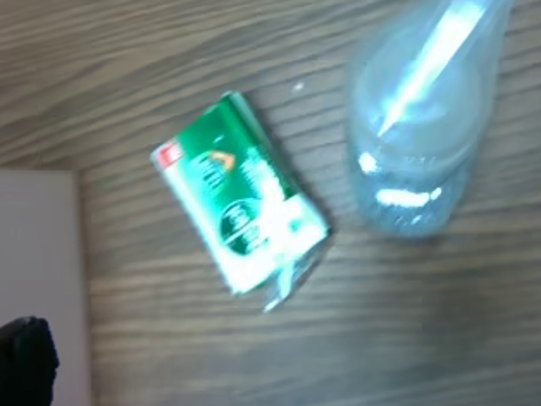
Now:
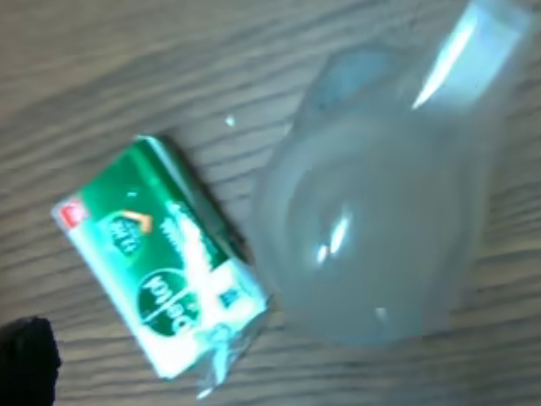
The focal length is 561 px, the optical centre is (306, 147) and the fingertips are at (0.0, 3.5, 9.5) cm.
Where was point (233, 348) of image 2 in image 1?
[297, 267]
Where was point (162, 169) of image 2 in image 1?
[244, 119]
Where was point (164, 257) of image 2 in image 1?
[243, 190]
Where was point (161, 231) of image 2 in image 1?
[241, 169]
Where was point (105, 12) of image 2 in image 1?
out of view
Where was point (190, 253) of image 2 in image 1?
[265, 187]
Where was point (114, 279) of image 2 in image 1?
[201, 208]
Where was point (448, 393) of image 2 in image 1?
[479, 322]
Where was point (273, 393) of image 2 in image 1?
[326, 316]
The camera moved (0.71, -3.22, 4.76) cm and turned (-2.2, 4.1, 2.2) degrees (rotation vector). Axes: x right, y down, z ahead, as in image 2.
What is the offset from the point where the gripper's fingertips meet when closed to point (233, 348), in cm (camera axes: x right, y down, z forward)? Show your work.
Same point in image 1: (297, 267)
Lens distortion: small
Without the rotation = (297, 267) rotated by (2.2, -4.1, -2.2) degrees = (261, 246)
Parallax in y = 246 - 348 = -102 px
Pixels from centre = 246 - 147 = 99 px
Depth = (focal length × move down - pixels from centre × move ahead) / parallax = (561 × (-3.22) - 99 × 4.76) / (-102) = (-1806.42 - 471.24) / (-102) = -2277.66 / (-102) = 22.3 cm
Right of the camera = (x - centre x) × depth / focal length = (233 - 306) × 22.3 / 561 = -2.9 cm
Down from the camera = (y - centre y) × depth / focal length = (348 - 147) × 22.3 / 561 = 8.0 cm
From the fingertips = (right, down, depth) - fingertips = (-2.9, 8.0, 22.3) - (0.0, 3.5, 9.5) = (-2.9, 4.5, 12.8) cm
Would the fingertips close on that exact spot? no
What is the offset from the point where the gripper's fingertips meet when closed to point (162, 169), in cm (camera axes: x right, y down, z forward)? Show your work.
Same point in image 1: (244, 119)
Lens distortion: small
Without the rotation = (244, 119) rotated by (2.2, -4.1, -2.2) degrees = (201, 100)
Parallax in y = 100 - 169 = -69 px
Pixels from centre = 100 - 147 = -47 px
Depth = (focal length × move down - pixels from centre × move ahead) / parallax = (561 × (-3.22) - (-47) × 4.76) / (-69) = (-1806.42 - (-223.72)) / (-69) = -1582.7 / (-69) = 22.9 cm
Right of the camera = (x - centre x) × depth / focal length = (162 - 306) × 22.9 / 561 = -5.9 cm
Down from the camera = (y - centre y) × depth / focal length = (169 - 147) × 22.9 / 561 = 0.9 cm
From the fingertips = (right, down, depth) - fingertips = (-5.9, 0.9, 22.9) - (0.0, 3.5, 9.5) = (-5.9, -2.6, 13.4) cm
Would the fingertips close on that exact spot? no
